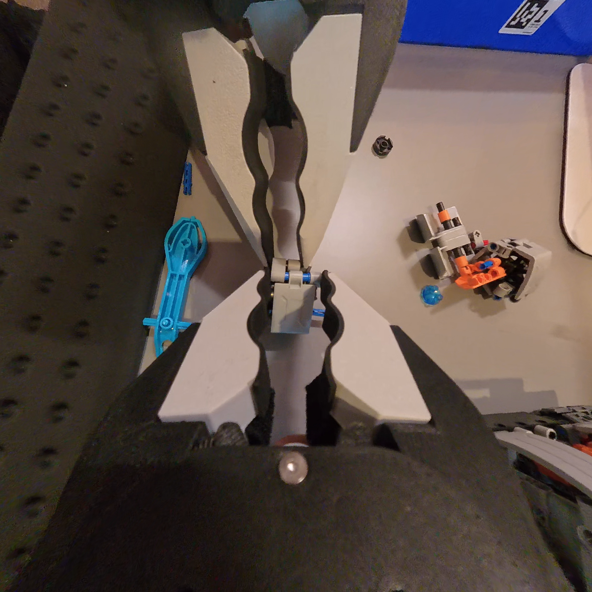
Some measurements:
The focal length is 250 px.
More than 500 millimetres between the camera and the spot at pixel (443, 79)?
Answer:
No
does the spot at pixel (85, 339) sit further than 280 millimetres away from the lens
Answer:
No
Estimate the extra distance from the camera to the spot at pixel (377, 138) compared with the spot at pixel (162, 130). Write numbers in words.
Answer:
Forty-four millimetres
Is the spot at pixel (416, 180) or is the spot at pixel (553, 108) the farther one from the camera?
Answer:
The spot at pixel (553, 108)
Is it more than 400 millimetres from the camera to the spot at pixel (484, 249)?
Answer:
No
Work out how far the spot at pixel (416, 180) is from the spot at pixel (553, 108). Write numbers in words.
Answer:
One hundred ninety-four millimetres
